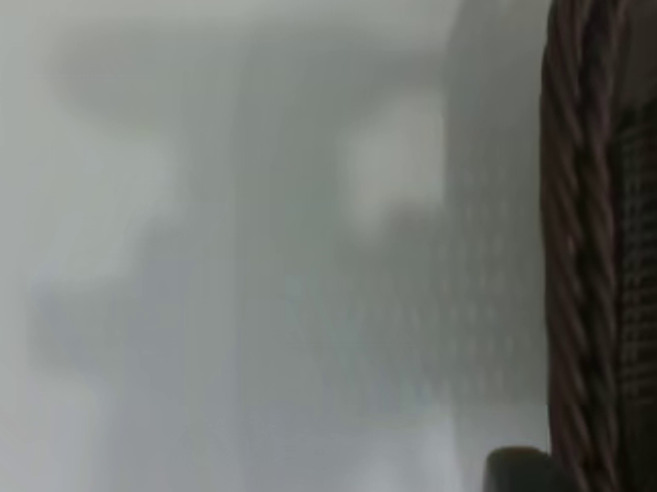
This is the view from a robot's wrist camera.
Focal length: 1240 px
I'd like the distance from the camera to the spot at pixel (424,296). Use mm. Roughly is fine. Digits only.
394
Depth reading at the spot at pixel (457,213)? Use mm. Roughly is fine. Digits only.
394
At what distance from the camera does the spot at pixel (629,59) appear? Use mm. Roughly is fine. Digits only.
346
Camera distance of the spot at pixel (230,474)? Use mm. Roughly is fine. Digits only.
394
